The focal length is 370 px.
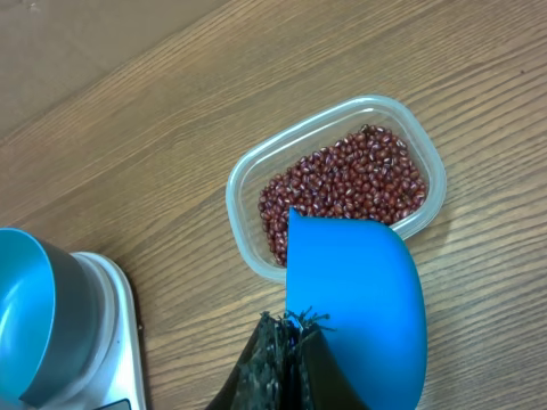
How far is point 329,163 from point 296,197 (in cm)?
4.0

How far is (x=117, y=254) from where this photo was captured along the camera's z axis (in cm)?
42.1

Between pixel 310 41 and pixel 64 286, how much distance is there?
34.4 centimetres

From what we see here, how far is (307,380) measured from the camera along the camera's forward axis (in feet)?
0.206

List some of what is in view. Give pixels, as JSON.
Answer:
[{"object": "small blue scoop", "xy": [357, 289]}]

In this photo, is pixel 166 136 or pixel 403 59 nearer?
pixel 403 59

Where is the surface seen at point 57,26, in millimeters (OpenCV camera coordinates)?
(-262, -217, 464)

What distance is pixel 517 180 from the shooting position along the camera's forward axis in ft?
0.938

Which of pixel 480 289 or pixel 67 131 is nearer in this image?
pixel 480 289

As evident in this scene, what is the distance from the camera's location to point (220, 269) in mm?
366

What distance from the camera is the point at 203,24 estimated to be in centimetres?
49.0

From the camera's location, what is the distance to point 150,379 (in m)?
0.358

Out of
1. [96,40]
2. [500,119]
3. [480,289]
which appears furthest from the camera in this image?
[96,40]

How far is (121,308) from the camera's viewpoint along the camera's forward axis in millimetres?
367

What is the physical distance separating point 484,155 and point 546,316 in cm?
13.3

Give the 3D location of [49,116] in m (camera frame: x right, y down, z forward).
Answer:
(-0.322, -0.127, 0.551)

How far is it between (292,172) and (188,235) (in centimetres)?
14.0

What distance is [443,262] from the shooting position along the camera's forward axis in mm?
289
